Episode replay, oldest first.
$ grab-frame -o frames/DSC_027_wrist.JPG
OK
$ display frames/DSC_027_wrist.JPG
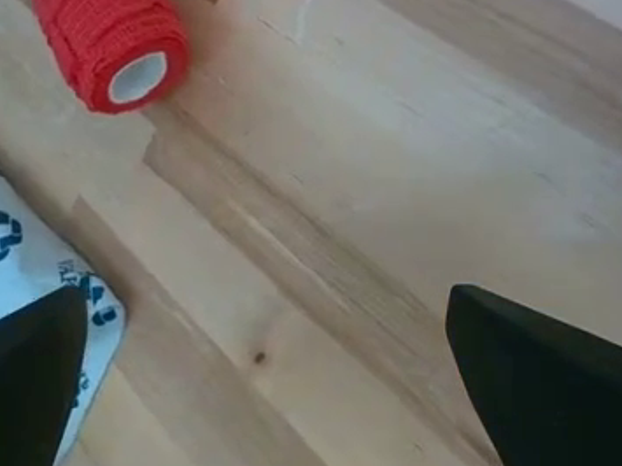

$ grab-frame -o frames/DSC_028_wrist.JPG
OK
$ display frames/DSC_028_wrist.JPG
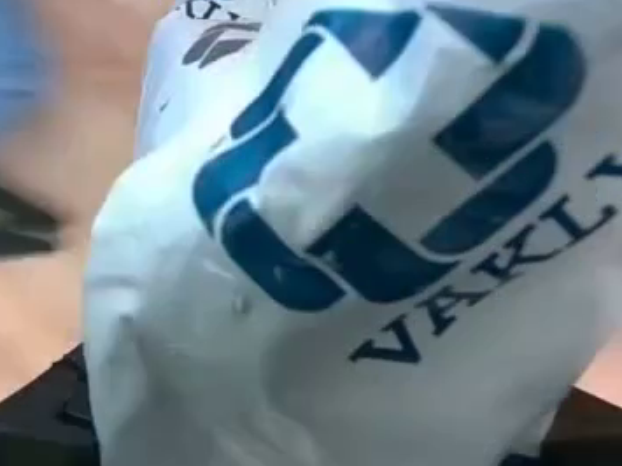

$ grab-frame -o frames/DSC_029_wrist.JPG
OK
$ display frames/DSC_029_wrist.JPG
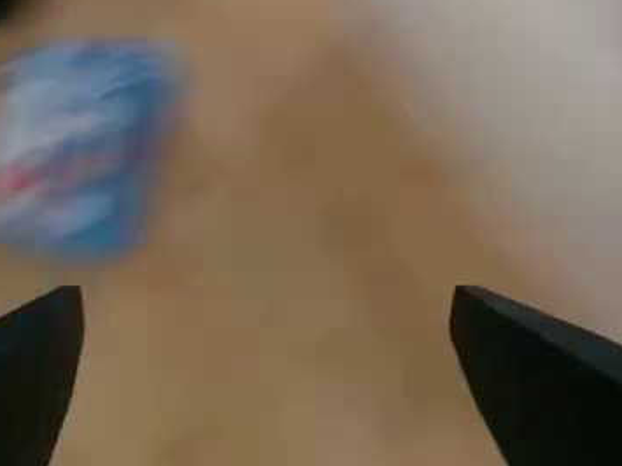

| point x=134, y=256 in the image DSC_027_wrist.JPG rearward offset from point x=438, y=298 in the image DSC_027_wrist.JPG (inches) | 1.9 |
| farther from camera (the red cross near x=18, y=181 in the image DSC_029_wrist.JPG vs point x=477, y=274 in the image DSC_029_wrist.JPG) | red cross near x=18, y=181 in the image DSC_029_wrist.JPG |
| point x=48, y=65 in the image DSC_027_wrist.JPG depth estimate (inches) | 8.1 |
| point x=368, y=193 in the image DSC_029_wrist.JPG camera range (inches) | 14.6 |
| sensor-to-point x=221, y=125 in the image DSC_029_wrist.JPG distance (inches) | 16.0 |
